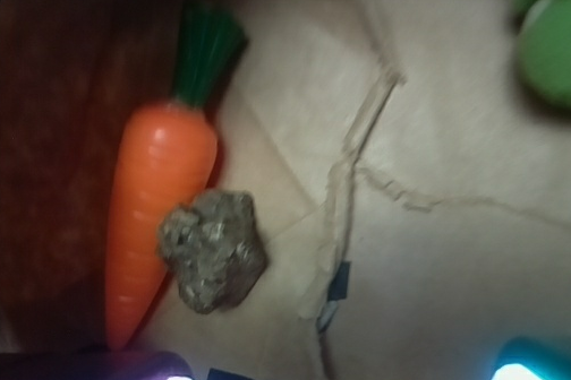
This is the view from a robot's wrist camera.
In a horizontally flipped, selfie-style version of this photo, is the orange carrot near [168, 150] on the left or right?
Answer: right
If the items were listed from top to bottom as they appear in the image, would the orange carrot near [168, 150] come after the rock near [211, 243]?
Answer: no
Suppose the orange carrot near [168, 150] gets flicked horizontally so it leaves the picture as soon as possible. Does it go left or right?
Answer: left
